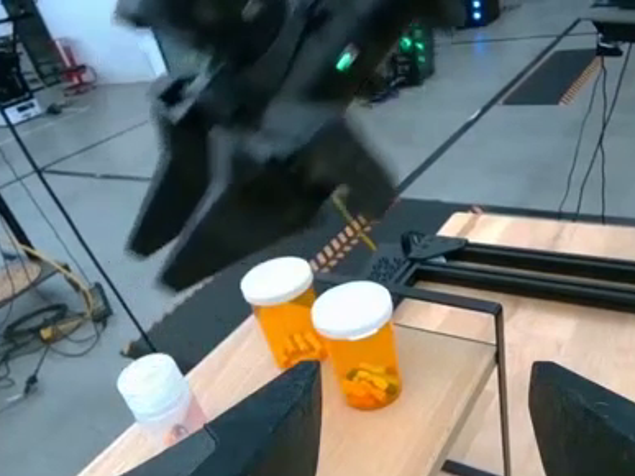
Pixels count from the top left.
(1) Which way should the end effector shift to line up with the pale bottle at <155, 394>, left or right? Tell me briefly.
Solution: I'm going with left.
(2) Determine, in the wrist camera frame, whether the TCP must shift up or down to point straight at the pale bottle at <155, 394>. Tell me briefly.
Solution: It's down.
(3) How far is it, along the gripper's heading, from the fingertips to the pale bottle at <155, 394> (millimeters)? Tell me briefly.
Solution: The pale bottle at <155, 394> is 151mm ahead.
